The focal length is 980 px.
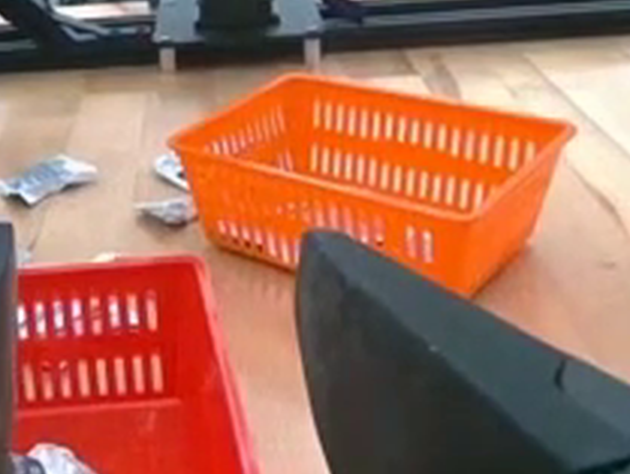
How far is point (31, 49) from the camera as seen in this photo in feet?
2.670

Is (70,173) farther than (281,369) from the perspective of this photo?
Yes

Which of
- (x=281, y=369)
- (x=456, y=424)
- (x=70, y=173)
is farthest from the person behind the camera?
(x=70, y=173)

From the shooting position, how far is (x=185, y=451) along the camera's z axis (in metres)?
0.387

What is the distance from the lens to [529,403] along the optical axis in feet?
0.238

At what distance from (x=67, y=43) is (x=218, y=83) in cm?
14.7

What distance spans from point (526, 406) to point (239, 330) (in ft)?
1.338

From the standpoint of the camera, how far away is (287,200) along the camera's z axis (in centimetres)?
48.2

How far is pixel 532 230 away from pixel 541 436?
470 millimetres

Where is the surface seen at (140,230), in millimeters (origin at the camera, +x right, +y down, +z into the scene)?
(-99, -3, 557)

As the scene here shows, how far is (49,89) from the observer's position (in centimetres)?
77.0

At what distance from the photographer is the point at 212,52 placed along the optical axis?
31.87 inches

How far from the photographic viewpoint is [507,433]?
7.0 centimetres

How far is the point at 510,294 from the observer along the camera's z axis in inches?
19.85

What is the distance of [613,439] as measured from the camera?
0.227 feet

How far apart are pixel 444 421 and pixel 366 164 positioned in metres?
0.516

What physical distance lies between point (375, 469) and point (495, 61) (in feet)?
2.463

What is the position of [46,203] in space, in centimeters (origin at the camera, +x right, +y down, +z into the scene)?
(-16.4, -1.9, 58.8)

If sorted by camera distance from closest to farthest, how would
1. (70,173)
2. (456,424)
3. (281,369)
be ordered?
(456,424) → (281,369) → (70,173)

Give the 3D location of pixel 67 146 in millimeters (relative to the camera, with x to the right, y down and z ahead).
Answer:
(-171, -62, 668)

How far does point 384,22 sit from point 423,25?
0.105ft
